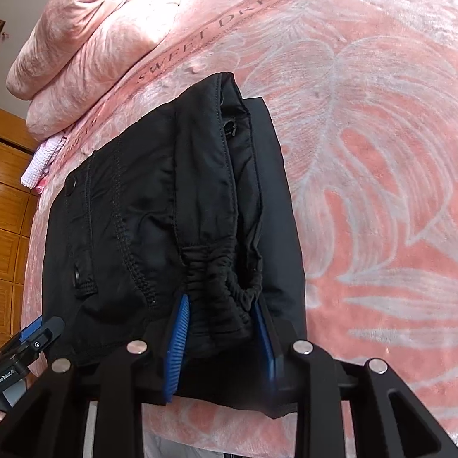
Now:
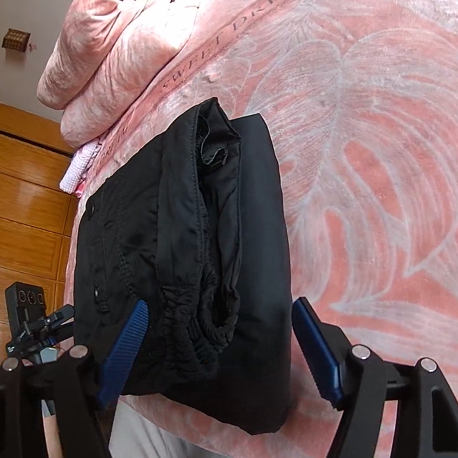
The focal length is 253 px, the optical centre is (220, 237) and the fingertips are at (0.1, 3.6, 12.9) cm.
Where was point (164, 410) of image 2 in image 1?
[152, 411]
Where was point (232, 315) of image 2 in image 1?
[258, 275]
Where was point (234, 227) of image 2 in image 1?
[254, 191]
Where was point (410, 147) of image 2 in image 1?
[402, 135]
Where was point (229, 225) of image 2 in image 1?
[249, 190]
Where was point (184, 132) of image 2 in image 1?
[209, 91]
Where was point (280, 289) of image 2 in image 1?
[295, 259]
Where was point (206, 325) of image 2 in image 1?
[234, 287]
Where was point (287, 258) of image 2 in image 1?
[296, 230]
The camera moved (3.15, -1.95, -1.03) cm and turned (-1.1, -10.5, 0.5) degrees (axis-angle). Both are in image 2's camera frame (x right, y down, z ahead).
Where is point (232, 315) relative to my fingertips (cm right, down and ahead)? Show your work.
Match in image 1: (258, 275)
Lens distortion: small
Corrected for the turn = (258, 275) rotated by (1.1, 10.5, -0.5) degrees = (307, 271)
Shift in x = 307 - 232 = 75 px
Pixels from centre = 307 - 220 = 87 px
Depth = (focal length * move right - pixels from centre * move ahead) / shift = (253 * 3.15 - 87 * (-1.03)) / 75 = (796.95 - (-89.61)) / 75 = 886.56 / 75 = 11.8 cm
Right of the camera ≈ 0.6 cm
Down from the camera ≈ 3.8 cm
From the fingertips = (right, down, depth) - fingertips = (0.6, 3.8, 11.8) - (0.1, 3.6, 12.9) = (0.5, 0.2, -1.1) cm
Would closing now pinch that exact spot? yes
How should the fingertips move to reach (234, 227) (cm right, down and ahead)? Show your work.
Match in image 1: (254, 191)
Lens distortion: small
Corrected for the turn = (254, 191) rotated by (1.1, 10.5, -0.5) degrees = (303, 183)
Shift in x = 303 - 234 = 69 px
Pixels from centre = 303 - 220 = 83 px
Depth = (focal length * move right - pixels from centre * move ahead) / shift = (253 * 3.15 - 83 * (-1.03)) / 69 = (796.95 - (-85.49)) / 69 = 882.44 / 69 = 12.8 cm
Right of the camera = (x - centre x) * depth / focal length = (234 - 220) * 12.8 / 253 = 0.7 cm
Down from the camera = (y - centre y) * depth / focal length = (227 - 237) * 12.8 / 253 = -0.5 cm
From the fingertips = (right, down, depth) - fingertips = (0.7, -0.5, 12.8) - (0.1, 3.6, 12.9) = (0.6, -4.1, -0.1) cm
Would closing now pinch that exact spot? no
